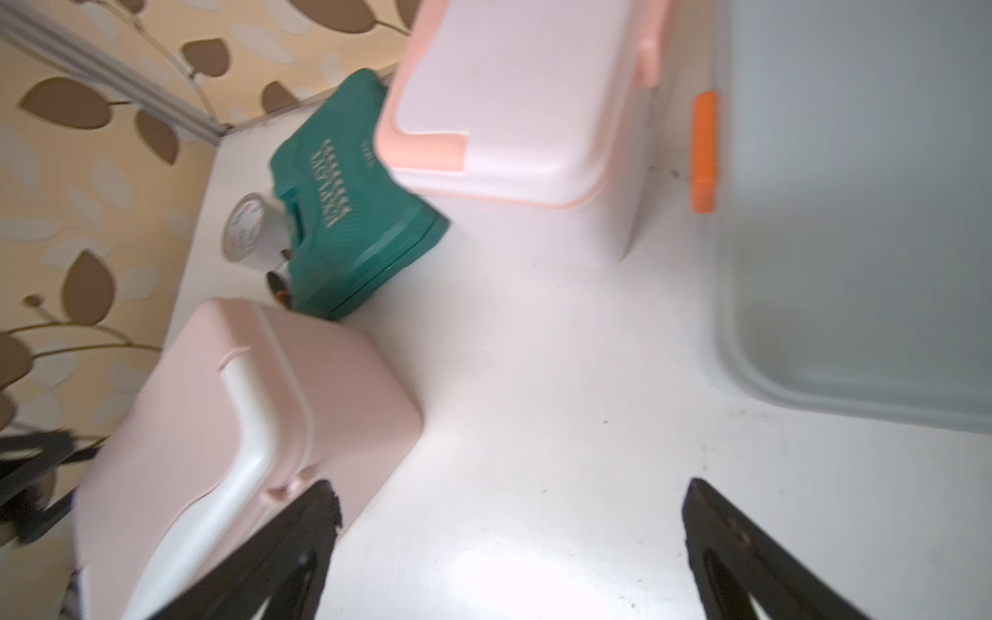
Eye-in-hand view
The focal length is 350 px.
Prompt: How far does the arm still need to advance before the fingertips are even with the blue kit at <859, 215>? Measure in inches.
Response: 2.2 in

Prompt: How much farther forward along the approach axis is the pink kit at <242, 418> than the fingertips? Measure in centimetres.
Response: 10.2 cm

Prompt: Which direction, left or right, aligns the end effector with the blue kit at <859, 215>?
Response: right

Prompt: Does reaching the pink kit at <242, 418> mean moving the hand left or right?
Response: left

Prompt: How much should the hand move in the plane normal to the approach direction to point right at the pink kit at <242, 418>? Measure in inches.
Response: left by 6.5 in; down by 2.7 in

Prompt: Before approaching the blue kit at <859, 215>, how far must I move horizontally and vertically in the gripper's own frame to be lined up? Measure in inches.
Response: right by 4.7 in; up by 2.4 in

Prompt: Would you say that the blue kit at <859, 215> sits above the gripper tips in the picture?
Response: yes

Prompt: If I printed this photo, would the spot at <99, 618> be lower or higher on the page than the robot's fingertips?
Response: lower

